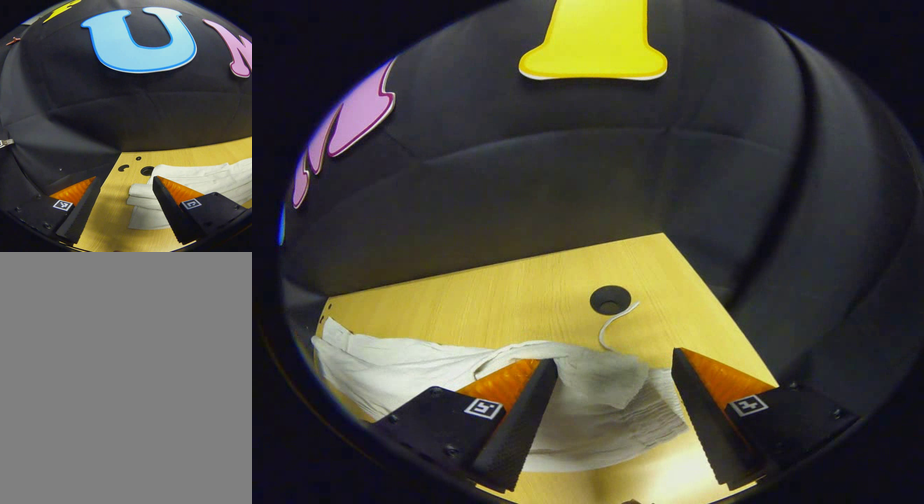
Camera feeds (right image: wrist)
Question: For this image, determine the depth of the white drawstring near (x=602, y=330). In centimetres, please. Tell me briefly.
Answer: The white drawstring near (x=602, y=330) sits about 23.4 cm away.

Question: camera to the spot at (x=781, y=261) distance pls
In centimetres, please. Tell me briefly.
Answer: About 27.2 cm.

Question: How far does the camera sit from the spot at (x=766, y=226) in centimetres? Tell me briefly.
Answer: Around 28.5 cm.

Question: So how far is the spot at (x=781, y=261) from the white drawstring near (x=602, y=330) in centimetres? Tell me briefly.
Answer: Straight line: 32.3 cm.

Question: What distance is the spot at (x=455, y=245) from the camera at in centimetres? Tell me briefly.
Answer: Somewhere near 30.0 cm.

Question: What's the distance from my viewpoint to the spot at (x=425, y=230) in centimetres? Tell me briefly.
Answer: 26.0 cm or so.

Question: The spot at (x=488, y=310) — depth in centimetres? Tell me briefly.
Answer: I'd estimate 27.1 cm.

